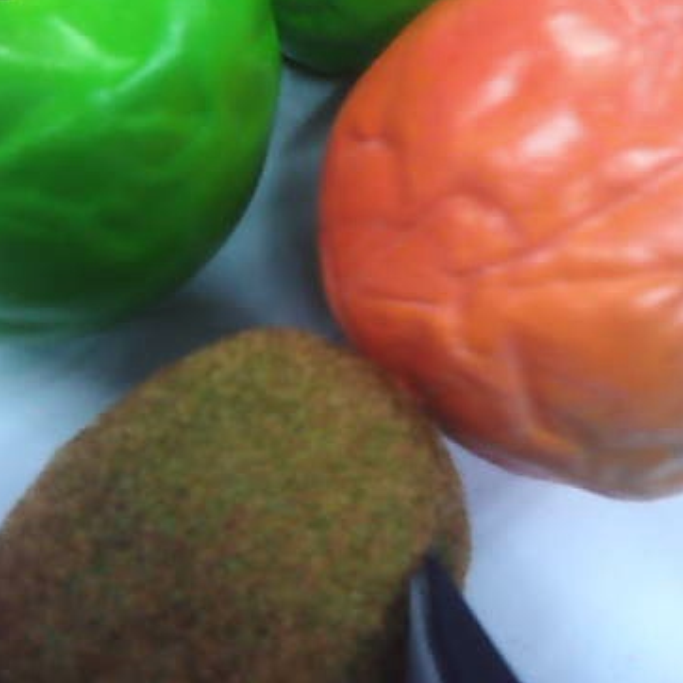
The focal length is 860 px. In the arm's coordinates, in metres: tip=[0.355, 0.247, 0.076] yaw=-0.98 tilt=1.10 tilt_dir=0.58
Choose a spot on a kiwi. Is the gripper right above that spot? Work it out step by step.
Kiwi: at (234, 529)
Going straight down, the gripper lands at: (196, 563)
Gap right in the picture ≈ 0.004 m
Gap up in the picture ≈ 0.002 m
Picture right, in the arm's axes = (cos(yaw), sin(yaw)) = (cos(-0.98), sin(-0.98)) = (0.557, -0.830)
Picture up, in the arm's axes = (-sin(yaw), cos(yaw)) = (0.830, 0.557)
Move = gap right · picture right + gap up · picture up = 0.004 · (0.557, -0.830) + 0.002 · (0.830, 0.557) = (0.004, -0.002) m
Goal = tip + move = (0.355, 0.247) + (0.004, -0.002) = (0.359, 0.245) m
Length of the move = √(0.004² + (-0.002)²) = 0.004 m
Lined up (within 0.02 m)? 0.004 < 0.02, so yes
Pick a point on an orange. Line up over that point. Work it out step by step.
Orange: at (595, 185)
Going straight down, the gripper lands at: (196, 563)
Gap right in the picture ≈ 0.042 m
Gap up in the picture ≈ 0.036 m
Picture right, in the arm's axes = (cos(yaw), sin(yaw)) = (cos(-0.98), sin(-0.98)) = (0.557, -0.830)
Picture up, in the arm's axes = (-sin(yaw), cos(yaw)) = (0.830, 0.557)
Move = gap right · picture right + gap up · picture up = 0.042 · (0.557, -0.830) + 0.036 · (0.830, 0.557) = (0.053, -0.015) m
Goal = tip + move = (0.355, 0.247) + (0.053, -0.015) = (0.408, 0.232) m
Length of the move = √(0.053² + (-0.015)²) = 0.055 m
Already lined up (within 0.02 m)? 0.055 ≥ 0.02, so no
